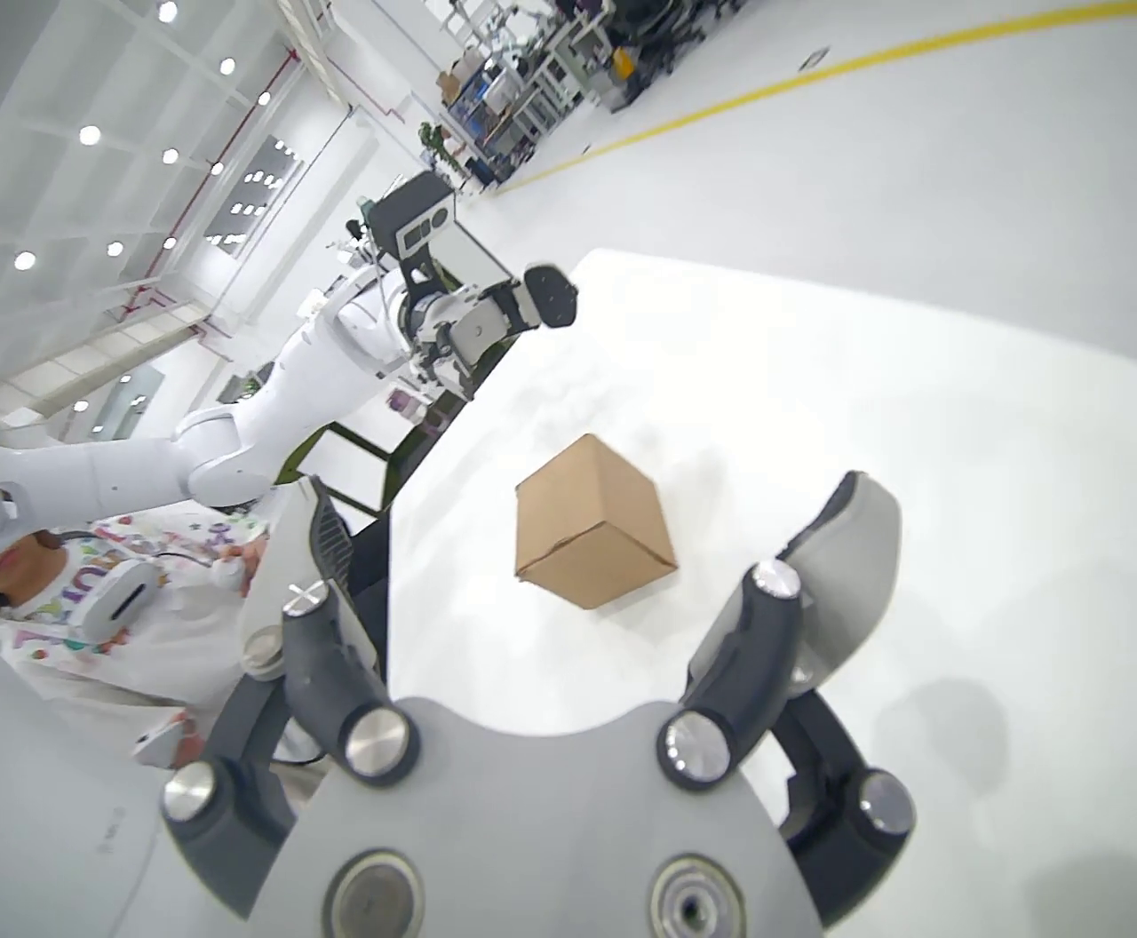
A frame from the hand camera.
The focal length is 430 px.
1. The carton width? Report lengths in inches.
about 4.7 in
